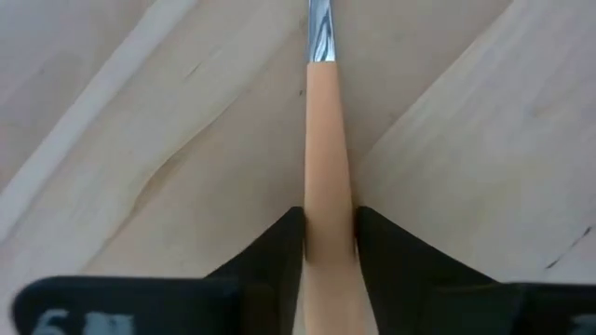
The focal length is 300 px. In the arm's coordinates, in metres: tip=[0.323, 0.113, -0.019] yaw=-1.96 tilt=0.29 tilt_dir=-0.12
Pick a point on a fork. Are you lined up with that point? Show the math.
Fork: at (324, 167)
Going straight down, the gripper lands at: (328, 223)
Gap right in the image: about -0.001 m
Gap up in the image: about 0.021 m
Image right, in the arm's axes = (cos(yaw), sin(yaw)) = (cos(-1.96), sin(-1.96)) = (-0.379, -0.925)
Image up, in the arm's axes = (-sin(yaw), cos(yaw)) = (0.925, -0.379)
Move = gap right * image right + gap up * image up = -0.001 * (-0.379, -0.925) + 0.021 * (0.925, -0.379) = (0.020, -0.007) m
Goal = tip + move = (0.323, 0.113) + (0.020, -0.007) = (0.343, 0.106) m
Distance to move = sqrt(0.020^2 + (-0.007)^2) = 0.021 m
Lined up (within 0.02 m)? 0.021 >= 0.02, so no
